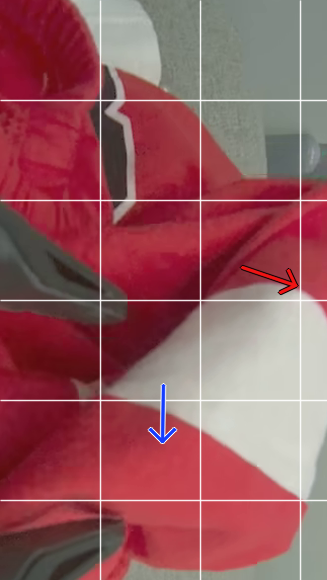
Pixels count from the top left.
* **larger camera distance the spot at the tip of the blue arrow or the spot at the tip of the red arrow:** The spot at the tip of the red arrow
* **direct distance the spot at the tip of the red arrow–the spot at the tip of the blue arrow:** 4.8 centimeters
